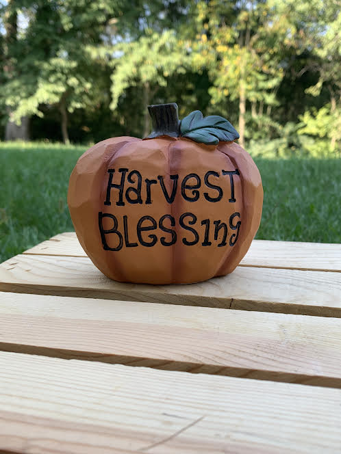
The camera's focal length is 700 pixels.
The real-world distance between the pumpkin figurine at (168, 200) and the green pumpkin leaf at (207, 128) is approximately 56 millimeters.
The width across the green pumpkin leaf works out to 18 millimeters.
Edge to edge, the pumpkin figurine spans 121 millimeters.
The camera is separated from the green pumpkin leaf by 451 millimeters.
The estimate for the length of the green pumpkin leaf is 38 millimeters.
